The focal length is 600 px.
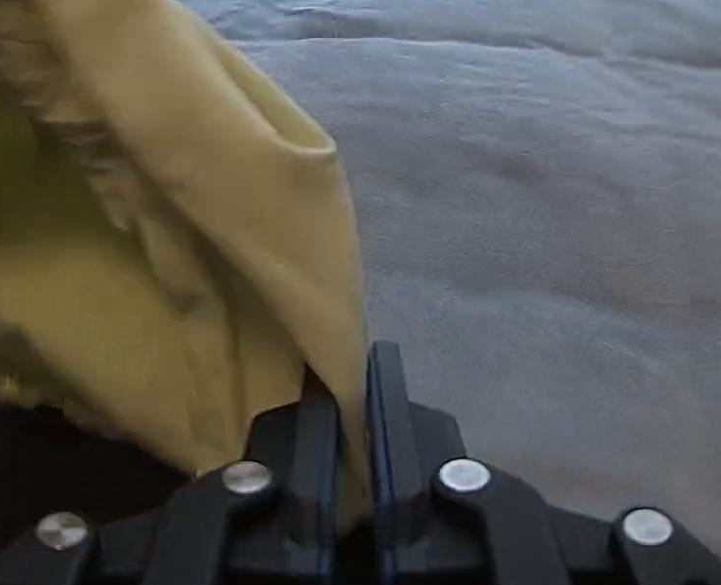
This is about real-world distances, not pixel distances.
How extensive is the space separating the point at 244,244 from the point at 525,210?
33.9 centimetres

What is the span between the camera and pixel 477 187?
433 mm

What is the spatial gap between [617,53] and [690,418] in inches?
16.49

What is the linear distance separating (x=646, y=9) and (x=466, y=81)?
29.7 cm

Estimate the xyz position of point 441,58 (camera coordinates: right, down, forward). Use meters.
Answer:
(0.083, -0.234, 0.563)

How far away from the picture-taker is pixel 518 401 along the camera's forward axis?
316 millimetres

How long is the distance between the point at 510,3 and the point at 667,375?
0.527m

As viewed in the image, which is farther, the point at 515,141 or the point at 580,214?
the point at 515,141

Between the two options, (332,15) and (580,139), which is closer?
(580,139)

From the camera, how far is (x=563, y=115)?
472mm

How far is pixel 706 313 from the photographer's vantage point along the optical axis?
1.085 ft

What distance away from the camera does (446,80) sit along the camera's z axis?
0.531 meters

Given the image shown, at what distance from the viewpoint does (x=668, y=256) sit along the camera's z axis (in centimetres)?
36.4

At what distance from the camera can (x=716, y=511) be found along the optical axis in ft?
0.819

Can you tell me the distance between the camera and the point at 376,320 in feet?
1.209

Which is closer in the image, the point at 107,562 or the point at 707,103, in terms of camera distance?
the point at 107,562

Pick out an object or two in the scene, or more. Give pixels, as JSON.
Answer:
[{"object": "jacket", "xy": [113, 175]}]

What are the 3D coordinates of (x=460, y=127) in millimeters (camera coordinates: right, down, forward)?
(83, -136, 477)
